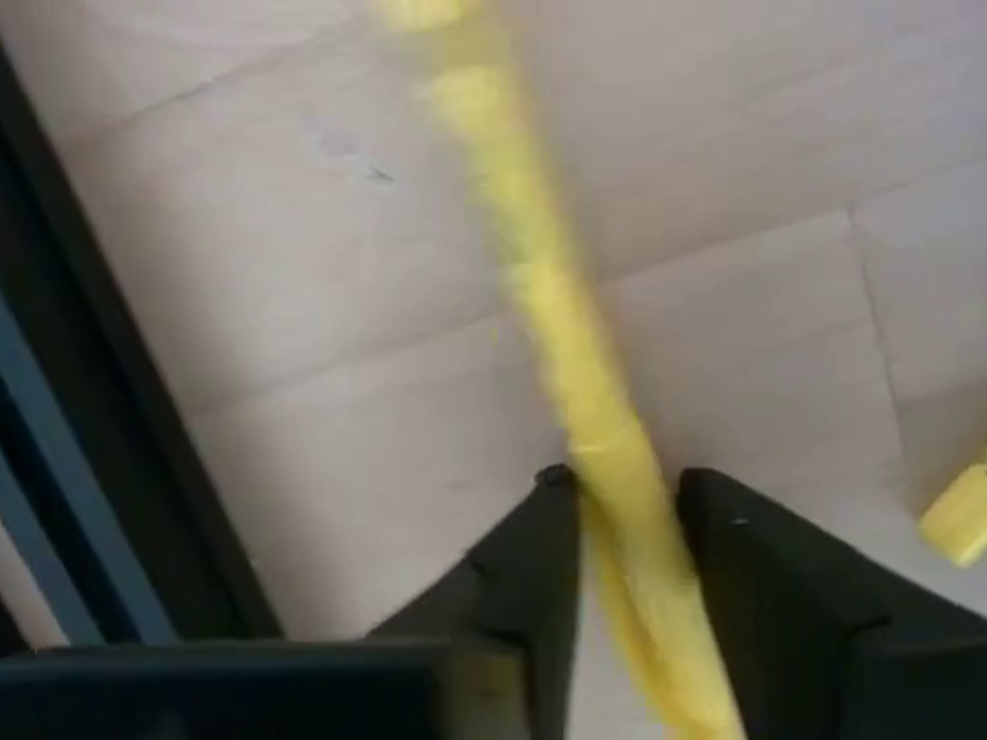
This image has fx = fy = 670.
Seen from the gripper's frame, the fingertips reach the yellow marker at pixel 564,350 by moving 1.1 cm left, 2.8 cm up and 1.0 cm back.
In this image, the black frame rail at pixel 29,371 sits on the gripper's left.
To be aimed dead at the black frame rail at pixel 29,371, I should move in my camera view up.
